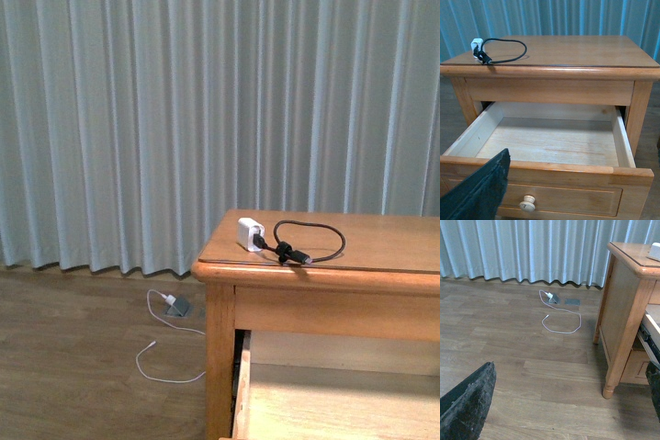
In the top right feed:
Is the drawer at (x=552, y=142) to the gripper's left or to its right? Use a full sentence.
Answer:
Relative to my fingers, the drawer at (x=552, y=142) is on my left.
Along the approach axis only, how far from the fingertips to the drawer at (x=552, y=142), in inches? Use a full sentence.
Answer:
The fingertips would draw level with the drawer at (x=552, y=142) after a forward move of 11 inches.
